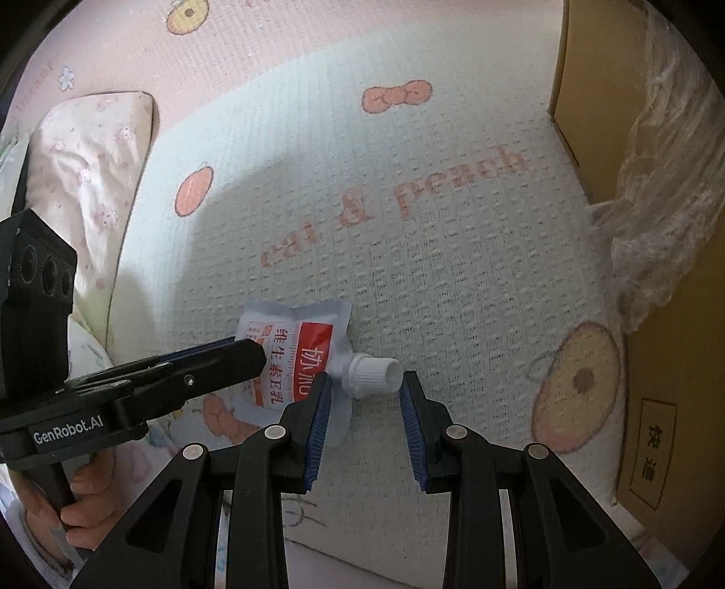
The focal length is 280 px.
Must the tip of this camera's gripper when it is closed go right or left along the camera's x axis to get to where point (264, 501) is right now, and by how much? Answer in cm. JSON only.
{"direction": "left", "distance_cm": 2.3}

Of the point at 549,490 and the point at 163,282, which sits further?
the point at 163,282

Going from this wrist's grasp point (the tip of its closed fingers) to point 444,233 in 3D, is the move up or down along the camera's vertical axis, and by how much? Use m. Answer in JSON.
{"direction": "up", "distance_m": 0.077}

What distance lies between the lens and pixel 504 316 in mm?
135

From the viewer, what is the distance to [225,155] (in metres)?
0.21

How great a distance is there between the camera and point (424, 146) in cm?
16.1

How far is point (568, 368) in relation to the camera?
121 millimetres

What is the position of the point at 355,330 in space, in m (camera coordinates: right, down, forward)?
(-0.005, 0.015, 0.155)

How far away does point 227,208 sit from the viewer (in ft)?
0.65

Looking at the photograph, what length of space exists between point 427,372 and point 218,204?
20.6cm

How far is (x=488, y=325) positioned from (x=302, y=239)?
0.12 metres

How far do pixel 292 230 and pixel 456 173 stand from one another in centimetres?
11.2

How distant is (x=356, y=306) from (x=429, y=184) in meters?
0.09

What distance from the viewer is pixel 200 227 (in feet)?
0.67

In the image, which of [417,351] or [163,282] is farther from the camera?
[163,282]

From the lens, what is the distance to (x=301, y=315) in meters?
0.15

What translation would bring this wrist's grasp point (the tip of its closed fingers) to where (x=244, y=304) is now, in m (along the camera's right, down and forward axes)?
(-0.081, -0.036, 0.046)

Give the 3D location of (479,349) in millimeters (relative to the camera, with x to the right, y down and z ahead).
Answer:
(61, 24, 136)

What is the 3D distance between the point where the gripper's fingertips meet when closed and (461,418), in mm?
56

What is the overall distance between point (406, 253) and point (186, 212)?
0.688ft

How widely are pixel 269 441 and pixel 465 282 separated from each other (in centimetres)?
12.2

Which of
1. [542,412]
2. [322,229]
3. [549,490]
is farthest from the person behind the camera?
[322,229]

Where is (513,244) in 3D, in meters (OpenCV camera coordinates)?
(0.085, -0.034, 0.139)

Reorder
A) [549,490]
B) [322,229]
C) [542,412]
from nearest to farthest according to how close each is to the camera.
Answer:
[549,490] < [542,412] < [322,229]

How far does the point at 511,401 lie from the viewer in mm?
127

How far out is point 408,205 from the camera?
15.8 centimetres
